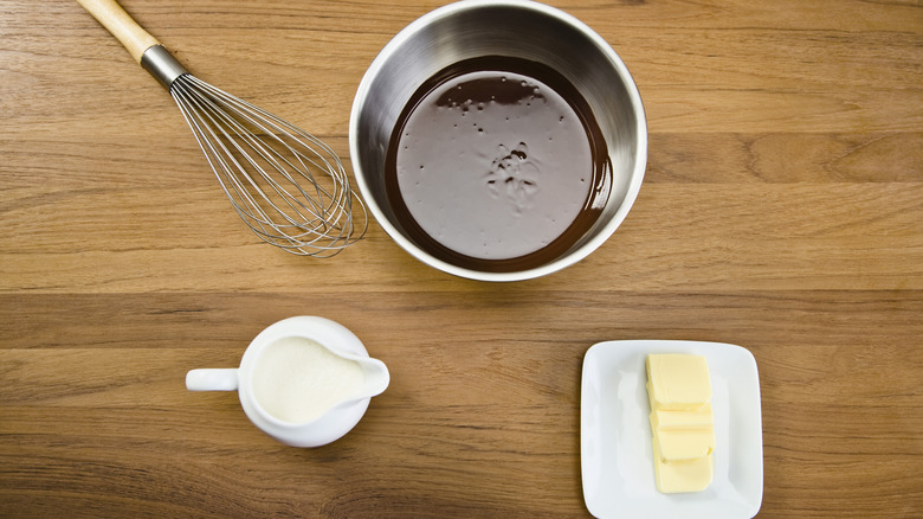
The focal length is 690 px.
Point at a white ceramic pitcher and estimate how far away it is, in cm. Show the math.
Pixel: (333, 414)
Edge pixels: (186, 380), (389, 380)
Apparent span = 389 − 186 = 203 px
Real span ≈ 11.9 cm
Depth = focal length × real span ÷ apparent span = 690 × 11.9 ÷ 203 = 40.4 cm
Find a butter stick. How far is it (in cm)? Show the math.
Pixel: (681, 422)
Edge pixels: (675, 353), (686, 491)
Apparent span = √((686 − 675)² + (491 − 353)²) = 138 px
Real span ≈ 8.7 cm
Depth = focal length × real span ÷ apparent span = 690 × 8.7 ÷ 138 = 43.5 cm
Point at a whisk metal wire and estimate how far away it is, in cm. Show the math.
Pixel: (266, 157)
Edge pixels: (174, 81), (347, 244)
Apparent span = √((347 − 174)² + (244 − 81)²) = 238 px
Real span ≈ 16.0 cm
Depth = focal length × real span ÷ apparent span = 690 × 16.0 ÷ 238 = 46.4 cm
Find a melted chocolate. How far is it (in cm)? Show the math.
Pixel: (496, 166)
Edge pixels: (385, 171), (610, 164)
Apparent span = √((610 − 385)² + (171 − 164)²) = 225 px
Real span ≈ 14.3 cm
Depth = focal length × real span ÷ apparent span = 690 × 14.3 ÷ 225 = 43.9 cm
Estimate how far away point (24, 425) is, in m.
0.460
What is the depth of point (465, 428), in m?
0.455
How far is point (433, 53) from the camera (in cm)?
44.0
